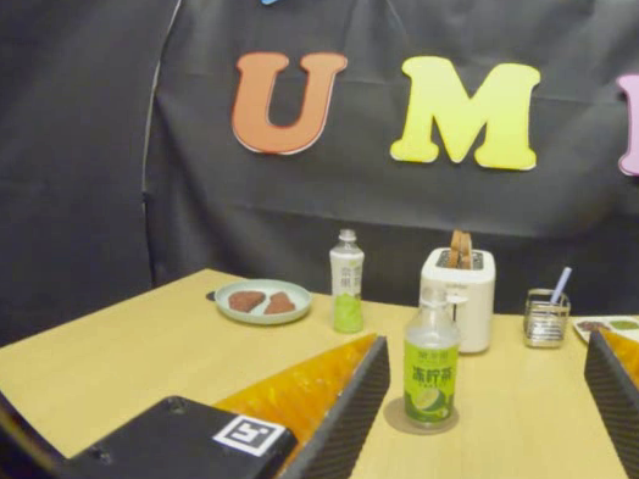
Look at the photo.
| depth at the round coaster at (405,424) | 41.3 cm. |
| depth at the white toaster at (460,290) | 57.0 cm. |
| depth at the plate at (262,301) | 79.6 cm. |
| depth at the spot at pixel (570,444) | 32.2 cm. |
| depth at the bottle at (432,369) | 40.4 cm. |
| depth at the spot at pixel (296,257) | 99.6 cm. |
